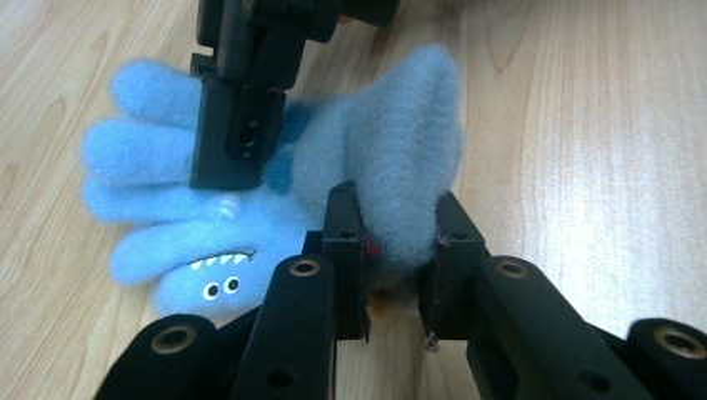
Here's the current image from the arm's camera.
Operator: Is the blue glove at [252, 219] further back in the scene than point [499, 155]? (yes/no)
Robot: no
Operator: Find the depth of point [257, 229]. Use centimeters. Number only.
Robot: 10.1
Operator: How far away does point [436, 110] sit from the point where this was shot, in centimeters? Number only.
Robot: 8.6
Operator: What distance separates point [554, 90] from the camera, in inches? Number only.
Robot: 5.4
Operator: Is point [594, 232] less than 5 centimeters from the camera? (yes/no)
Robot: no
